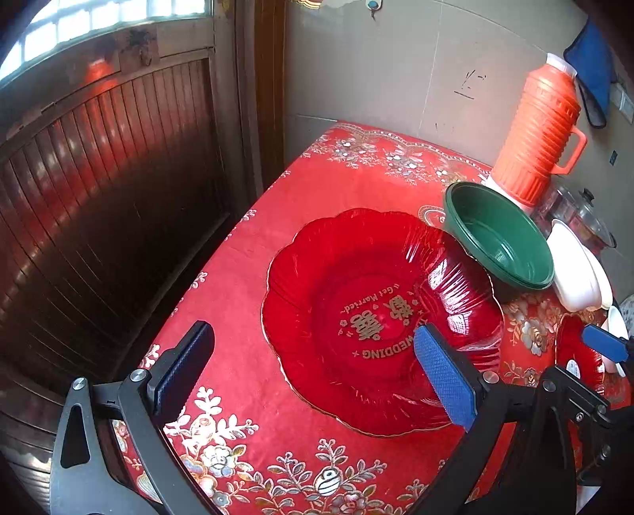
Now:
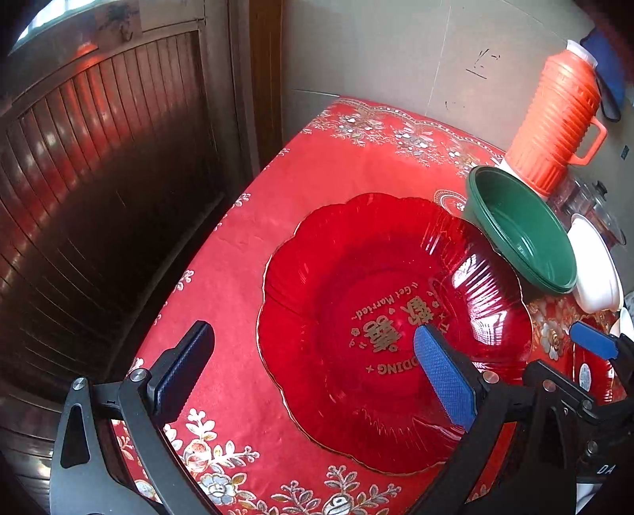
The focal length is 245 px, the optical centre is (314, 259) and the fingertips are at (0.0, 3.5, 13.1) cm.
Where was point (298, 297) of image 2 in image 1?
[296, 293]
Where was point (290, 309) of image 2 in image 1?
[290, 303]
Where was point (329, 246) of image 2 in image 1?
[321, 252]
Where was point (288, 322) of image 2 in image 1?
[288, 313]
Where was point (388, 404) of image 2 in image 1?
[372, 384]
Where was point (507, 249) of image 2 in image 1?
[480, 254]
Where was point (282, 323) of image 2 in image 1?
[284, 313]
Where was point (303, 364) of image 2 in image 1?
[299, 348]
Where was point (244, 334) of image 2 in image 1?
[249, 324]
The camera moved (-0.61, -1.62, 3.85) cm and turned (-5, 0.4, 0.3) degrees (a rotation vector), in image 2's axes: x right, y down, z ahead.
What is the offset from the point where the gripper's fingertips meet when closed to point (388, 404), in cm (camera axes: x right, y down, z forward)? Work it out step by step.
Same point in image 1: (372, 384)
Lens distortion: too large to triangulate
Estimated depth ≈ 14.1 cm
Right of the camera ≈ 5.1 cm
Down from the camera ≈ 10.0 cm
From the fingertips = (right, down, depth) - fingertips = (5.1, 10.0, 14.1) - (0.0, 3.5, 13.1) = (5.1, 6.5, 1.0) cm
Would the fingertips close on that exact spot? no
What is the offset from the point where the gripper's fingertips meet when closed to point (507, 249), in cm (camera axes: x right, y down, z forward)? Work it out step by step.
Same point in image 1: (480, 254)
Lens distortion: too large to triangulate
Estimated depth ≈ 15.2 cm
Right of the camera ≈ 15.7 cm
Down from the camera ≈ -0.8 cm
From the fingertips = (right, down, depth) - fingertips = (15.7, -0.8, 15.2) - (0.0, 3.5, 13.1) = (15.7, -4.3, 2.1) cm
Would the fingertips close on that exact spot? no
